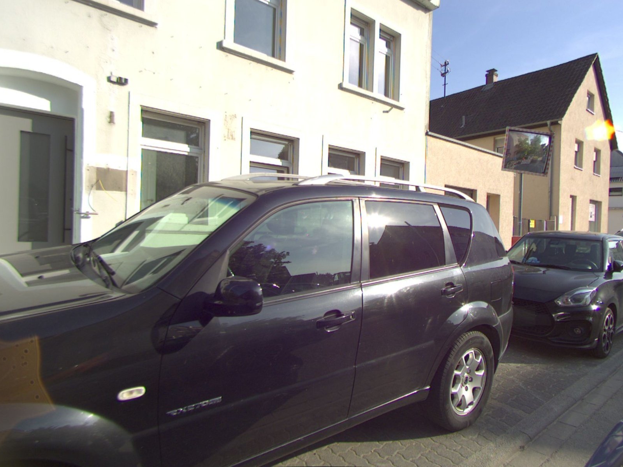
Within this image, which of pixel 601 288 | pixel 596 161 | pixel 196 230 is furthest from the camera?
pixel 596 161

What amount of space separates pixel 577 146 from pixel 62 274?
856 inches

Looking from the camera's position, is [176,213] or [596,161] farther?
[596,161]

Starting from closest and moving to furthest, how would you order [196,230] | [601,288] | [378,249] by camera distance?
[196,230] < [378,249] < [601,288]

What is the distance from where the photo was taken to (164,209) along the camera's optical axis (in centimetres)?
238

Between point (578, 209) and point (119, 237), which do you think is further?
point (578, 209)

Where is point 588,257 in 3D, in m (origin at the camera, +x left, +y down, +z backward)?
(-4.38, 0.36, -6.00)

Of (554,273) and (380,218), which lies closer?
(380,218)

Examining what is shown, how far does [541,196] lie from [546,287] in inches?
611

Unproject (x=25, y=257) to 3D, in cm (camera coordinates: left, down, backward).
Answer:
(152, 12, -209)

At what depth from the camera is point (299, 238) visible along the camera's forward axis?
2.00m

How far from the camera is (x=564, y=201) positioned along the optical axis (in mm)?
17145

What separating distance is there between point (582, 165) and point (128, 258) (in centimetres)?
2222

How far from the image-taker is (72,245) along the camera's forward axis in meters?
2.48

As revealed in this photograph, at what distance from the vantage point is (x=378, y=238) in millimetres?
2267

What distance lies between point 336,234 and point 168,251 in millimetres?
889

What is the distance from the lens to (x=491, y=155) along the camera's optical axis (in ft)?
43.4

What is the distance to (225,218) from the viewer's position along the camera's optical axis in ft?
6.13

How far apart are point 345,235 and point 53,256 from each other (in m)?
1.60

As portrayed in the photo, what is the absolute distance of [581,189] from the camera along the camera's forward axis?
1856cm

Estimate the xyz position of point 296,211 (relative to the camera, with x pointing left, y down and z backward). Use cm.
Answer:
(8, -11, -202)

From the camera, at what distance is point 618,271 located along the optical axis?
16.4 ft

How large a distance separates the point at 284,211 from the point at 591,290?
4.22 metres
